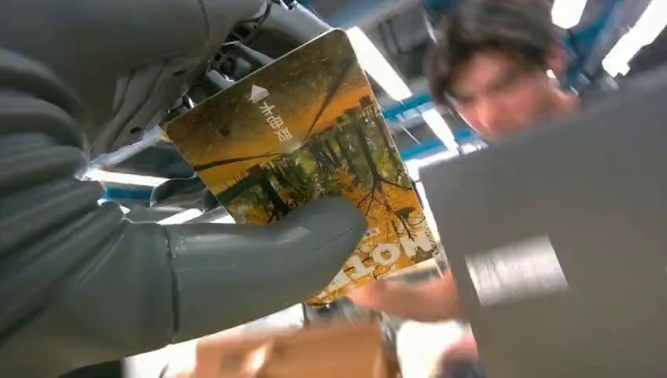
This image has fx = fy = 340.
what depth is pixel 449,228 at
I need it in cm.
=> 30.5 centimetres.
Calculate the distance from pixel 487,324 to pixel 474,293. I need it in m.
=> 0.031 metres.
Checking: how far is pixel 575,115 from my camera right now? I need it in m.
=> 0.265 metres.
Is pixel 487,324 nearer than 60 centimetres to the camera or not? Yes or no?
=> Yes.
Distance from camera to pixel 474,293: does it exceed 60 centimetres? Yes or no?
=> No.
